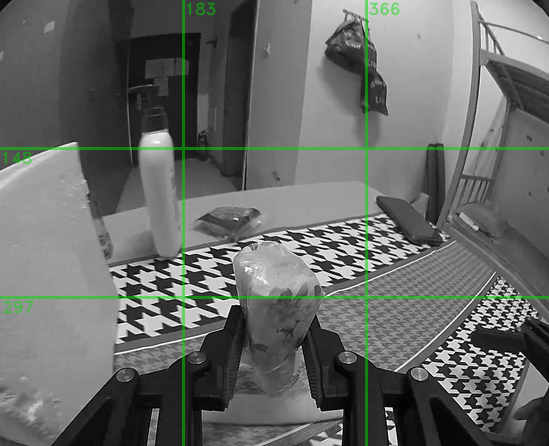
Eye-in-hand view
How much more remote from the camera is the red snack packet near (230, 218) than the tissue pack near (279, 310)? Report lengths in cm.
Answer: 23.8 centimeters.
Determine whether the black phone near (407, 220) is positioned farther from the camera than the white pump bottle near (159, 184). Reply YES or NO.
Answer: YES.
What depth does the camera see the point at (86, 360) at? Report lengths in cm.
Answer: 9.9 centimeters.
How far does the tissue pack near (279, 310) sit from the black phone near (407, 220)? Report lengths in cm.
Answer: 39.0 centimeters.
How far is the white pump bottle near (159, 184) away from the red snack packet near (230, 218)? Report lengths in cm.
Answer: 11.2 centimeters.
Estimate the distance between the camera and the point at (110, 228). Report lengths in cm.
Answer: 31.6 centimeters.
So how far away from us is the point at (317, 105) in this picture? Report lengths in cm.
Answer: 120.8 centimeters.
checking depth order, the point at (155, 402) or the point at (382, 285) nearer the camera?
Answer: The point at (155, 402).
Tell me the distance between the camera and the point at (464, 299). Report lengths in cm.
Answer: 23.3 centimeters.
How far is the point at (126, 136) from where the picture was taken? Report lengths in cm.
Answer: 275.6 centimeters.
